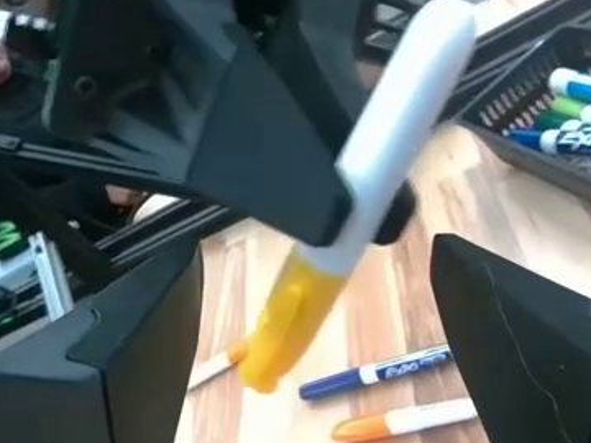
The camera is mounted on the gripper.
<question>Which edge of the pink-capped marker seen at <210, 371>, left or right as the camera sees it, should a person grab to hold it at the end farthest from the gripper?</question>
<answer>left</answer>
<question>As the wrist camera sees it, which direction, right or left, takes the gripper away from contact with the pink-capped marker seen at <210, 371>?</question>
<answer>right</answer>
